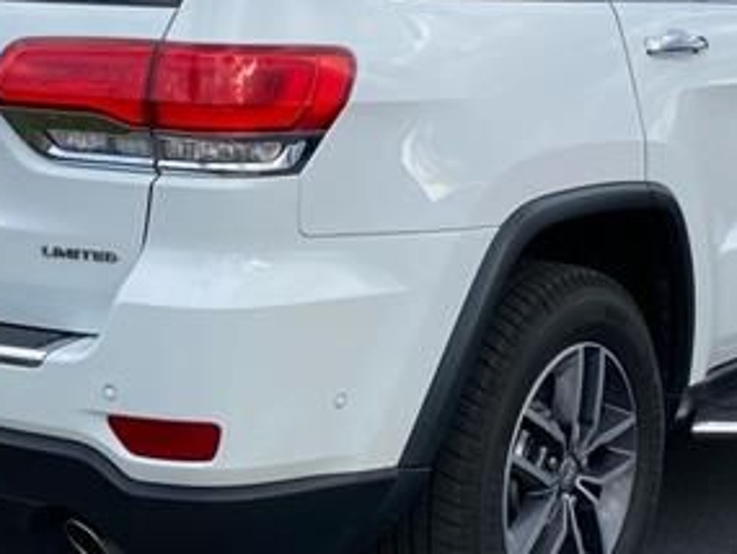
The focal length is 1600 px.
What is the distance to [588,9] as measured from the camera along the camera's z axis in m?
3.27

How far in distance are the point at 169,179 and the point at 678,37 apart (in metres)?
1.36

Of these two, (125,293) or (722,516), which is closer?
(125,293)

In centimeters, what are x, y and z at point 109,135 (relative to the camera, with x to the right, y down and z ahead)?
(-43, -23, 264)

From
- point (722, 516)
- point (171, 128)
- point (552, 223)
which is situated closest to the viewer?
point (171, 128)

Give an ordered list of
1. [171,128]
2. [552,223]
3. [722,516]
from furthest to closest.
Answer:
[722,516] > [552,223] > [171,128]

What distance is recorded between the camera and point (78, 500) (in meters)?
2.75

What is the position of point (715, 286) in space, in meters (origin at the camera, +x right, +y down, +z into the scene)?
(0.78, 0.02, 3.66)

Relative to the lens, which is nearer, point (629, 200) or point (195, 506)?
point (195, 506)

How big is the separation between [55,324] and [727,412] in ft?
5.61

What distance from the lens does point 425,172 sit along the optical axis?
280 cm

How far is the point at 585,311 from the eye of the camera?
3.21 m

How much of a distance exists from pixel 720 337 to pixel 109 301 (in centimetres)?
166

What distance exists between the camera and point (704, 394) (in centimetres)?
375

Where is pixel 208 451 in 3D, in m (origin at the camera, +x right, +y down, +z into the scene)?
(-0.26, 0.29, 2.67)

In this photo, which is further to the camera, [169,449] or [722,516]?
[722,516]

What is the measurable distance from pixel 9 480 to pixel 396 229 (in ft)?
2.62

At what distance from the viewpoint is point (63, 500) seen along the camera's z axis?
277 cm

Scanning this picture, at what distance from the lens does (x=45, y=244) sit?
272 centimetres

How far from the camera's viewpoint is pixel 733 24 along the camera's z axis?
3.72m

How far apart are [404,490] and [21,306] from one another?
0.74 meters

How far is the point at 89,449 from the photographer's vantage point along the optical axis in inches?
107

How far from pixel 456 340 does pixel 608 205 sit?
1.74 ft
